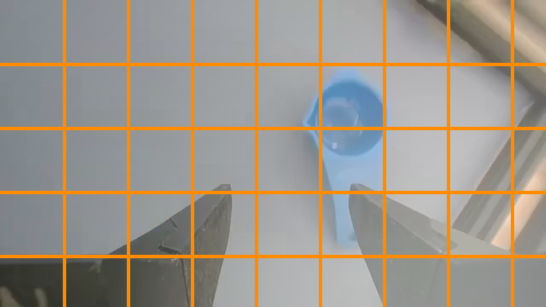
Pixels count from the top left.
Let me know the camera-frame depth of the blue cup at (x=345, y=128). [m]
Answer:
Estimated at 0.245 m.
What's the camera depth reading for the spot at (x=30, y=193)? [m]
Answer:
It's 0.213 m away.
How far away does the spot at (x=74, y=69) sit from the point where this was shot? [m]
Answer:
0.225 m or so.
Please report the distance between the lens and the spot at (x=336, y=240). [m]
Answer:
Maybe 0.236 m.
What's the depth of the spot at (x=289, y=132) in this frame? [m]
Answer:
0.241 m, roughly.
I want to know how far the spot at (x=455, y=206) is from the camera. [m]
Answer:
The camera is 0.250 m from the spot at (x=455, y=206).
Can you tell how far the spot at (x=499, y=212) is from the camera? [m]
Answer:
Maybe 0.244 m.
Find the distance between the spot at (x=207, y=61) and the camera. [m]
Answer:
Maybe 0.238 m.
